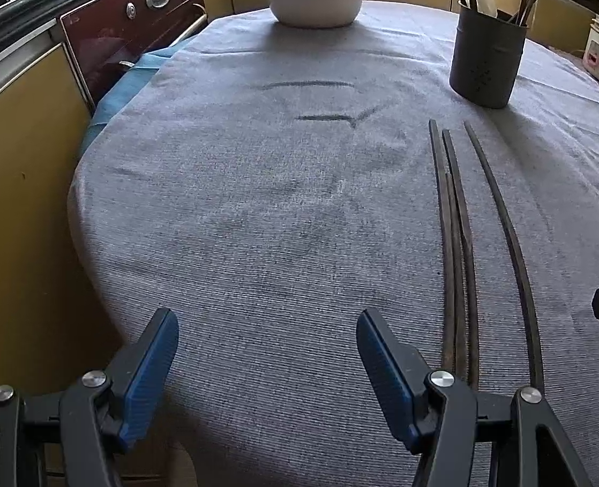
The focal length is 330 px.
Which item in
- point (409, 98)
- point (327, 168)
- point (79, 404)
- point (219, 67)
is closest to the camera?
point (79, 404)

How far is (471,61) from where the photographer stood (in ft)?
0.870

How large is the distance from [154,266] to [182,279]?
2.2 centimetres

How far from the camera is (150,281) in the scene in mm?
179

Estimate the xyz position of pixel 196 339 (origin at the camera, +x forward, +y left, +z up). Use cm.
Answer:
(15.8, 5.2, -5.0)

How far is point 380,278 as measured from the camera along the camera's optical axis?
0.177 metres

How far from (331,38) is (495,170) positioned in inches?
12.41

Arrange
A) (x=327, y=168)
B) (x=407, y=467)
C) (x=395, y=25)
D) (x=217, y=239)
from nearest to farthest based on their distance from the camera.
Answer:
(x=407, y=467), (x=217, y=239), (x=327, y=168), (x=395, y=25)

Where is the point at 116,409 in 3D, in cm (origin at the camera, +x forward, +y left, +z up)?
(6.5, 4.4, -4.2)

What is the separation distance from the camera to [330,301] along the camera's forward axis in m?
0.170

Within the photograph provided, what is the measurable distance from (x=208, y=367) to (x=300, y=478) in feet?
0.231

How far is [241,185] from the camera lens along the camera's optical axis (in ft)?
0.733

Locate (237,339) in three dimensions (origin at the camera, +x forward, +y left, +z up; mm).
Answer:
(158, 31, -48)

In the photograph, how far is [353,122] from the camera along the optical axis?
26.5 cm

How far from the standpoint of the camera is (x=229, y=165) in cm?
23.6

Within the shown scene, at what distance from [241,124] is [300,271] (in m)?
0.155

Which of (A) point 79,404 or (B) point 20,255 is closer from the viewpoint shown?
(A) point 79,404

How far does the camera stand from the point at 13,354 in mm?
213

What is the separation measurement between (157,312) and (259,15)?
0.598 meters

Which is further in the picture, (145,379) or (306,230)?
(306,230)

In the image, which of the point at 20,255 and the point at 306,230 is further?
the point at 20,255

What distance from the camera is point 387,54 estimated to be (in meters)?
0.369

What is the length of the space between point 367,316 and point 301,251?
82mm
